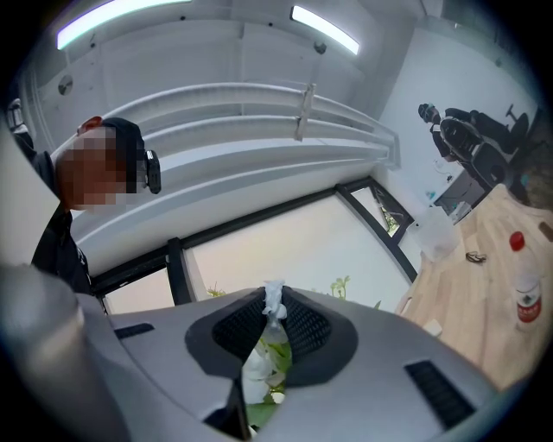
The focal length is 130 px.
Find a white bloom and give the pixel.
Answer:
(273, 300)

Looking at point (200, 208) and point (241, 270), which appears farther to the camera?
point (241, 270)

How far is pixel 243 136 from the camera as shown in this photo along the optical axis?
27.36 inches

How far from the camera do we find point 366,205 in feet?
5.08

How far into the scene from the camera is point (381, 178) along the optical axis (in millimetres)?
1545

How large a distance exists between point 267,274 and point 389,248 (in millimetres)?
1188

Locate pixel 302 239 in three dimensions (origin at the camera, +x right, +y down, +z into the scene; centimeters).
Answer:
(21.1, 14.0, 102.6)

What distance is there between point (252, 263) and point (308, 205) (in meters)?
0.77

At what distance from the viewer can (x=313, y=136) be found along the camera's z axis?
0.94 metres

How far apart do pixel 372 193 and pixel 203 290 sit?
2357mm

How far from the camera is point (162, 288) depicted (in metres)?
0.59

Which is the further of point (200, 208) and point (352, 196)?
point (352, 196)

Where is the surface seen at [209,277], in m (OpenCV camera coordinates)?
(-0.434, 0.360, 0.755)

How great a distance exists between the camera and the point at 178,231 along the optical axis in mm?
731

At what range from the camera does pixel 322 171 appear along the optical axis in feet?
3.41

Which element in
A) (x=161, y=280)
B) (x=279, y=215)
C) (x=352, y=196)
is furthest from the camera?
(x=352, y=196)

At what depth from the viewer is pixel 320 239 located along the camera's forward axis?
105.3cm

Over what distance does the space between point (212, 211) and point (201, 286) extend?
1.584 feet
